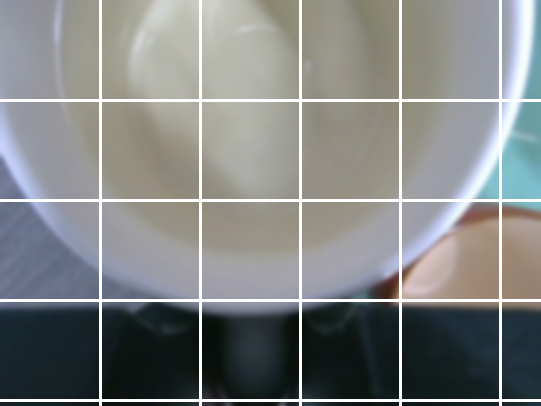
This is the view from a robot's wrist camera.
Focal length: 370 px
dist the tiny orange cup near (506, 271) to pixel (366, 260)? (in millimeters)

79 mm

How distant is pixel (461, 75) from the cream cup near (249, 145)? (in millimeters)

68 mm

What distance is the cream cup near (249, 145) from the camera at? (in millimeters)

127 mm

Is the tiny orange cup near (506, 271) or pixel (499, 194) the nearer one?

the tiny orange cup near (506, 271)

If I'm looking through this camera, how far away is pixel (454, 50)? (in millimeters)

82 mm

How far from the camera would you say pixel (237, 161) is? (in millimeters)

127 mm

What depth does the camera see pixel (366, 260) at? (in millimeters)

75 mm

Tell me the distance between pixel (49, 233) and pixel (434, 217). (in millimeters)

150 mm

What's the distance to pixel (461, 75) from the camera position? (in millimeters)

80 mm

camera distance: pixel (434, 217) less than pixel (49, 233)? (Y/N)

Y

